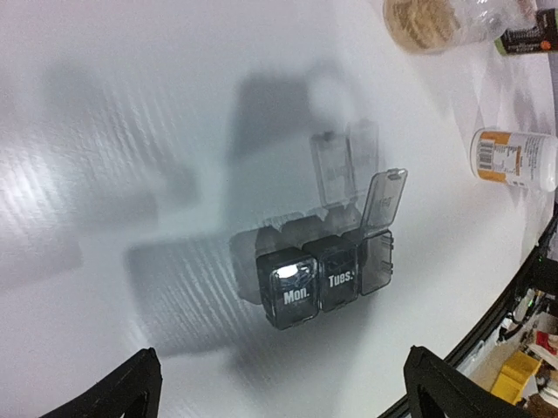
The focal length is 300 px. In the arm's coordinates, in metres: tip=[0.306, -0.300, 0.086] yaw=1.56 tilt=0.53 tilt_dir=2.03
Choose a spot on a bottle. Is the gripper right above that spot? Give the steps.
Bottle: pixel (516, 158)
Where the gripper would land: (215, 290)
Offset right in the picture ≈ 0.233 m
Offset up in the picture ≈ 0.074 m
Picture right, in the arm's axes = (cos(yaw), sin(yaw)) = (cos(1.56), sin(1.56)) = (0.011, 1.000)
Picture up, in the arm's axes = (-sin(yaw), cos(yaw)) = (-1.000, 0.011)
Move = offset right * picture right + offset up * picture up = 0.233 * (0.011, 1.000) + 0.074 * (-1.000, 0.011) = (-0.071, 0.234) m
Goal = tip + move = (0.306, -0.300) + (-0.071, 0.234) = (0.235, -0.066) m
Distance to move = sqrt((-0.071)^2 + 0.234^2) = 0.245 m
Lined up (within 0.02 m)? 0.245 >= 0.02, so no
